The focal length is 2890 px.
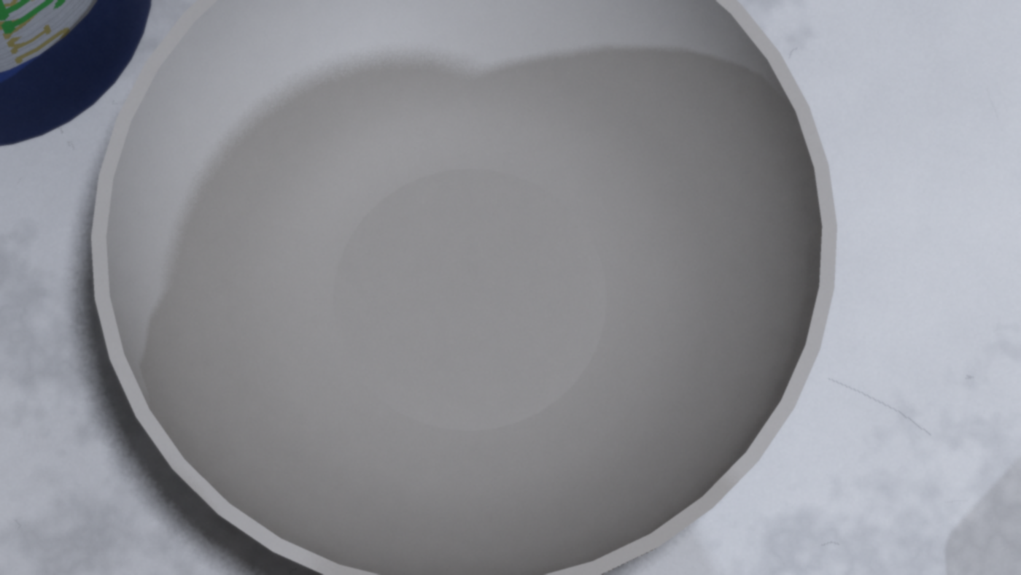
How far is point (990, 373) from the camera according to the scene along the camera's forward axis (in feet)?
2.018

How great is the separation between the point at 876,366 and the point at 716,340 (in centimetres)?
3.8

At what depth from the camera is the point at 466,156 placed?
62.6cm

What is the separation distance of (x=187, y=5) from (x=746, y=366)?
152mm

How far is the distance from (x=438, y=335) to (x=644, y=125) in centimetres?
6.3

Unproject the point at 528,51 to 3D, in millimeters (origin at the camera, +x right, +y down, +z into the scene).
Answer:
(4, -51, 622)

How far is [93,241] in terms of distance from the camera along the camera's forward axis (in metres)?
0.574

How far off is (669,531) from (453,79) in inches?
4.85

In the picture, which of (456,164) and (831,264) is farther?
(456,164)

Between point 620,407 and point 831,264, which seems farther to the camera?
point 620,407

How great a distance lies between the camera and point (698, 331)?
607 mm

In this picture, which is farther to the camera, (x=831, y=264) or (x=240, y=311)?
(x=240, y=311)

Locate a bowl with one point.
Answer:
[464,272]

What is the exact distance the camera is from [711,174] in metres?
0.610

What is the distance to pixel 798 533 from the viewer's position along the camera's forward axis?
60.5 centimetres

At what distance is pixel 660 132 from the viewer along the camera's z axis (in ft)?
2.023

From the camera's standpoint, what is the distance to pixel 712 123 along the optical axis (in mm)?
608

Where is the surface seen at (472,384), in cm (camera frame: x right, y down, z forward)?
(-0.8, 2.0, 61.2)
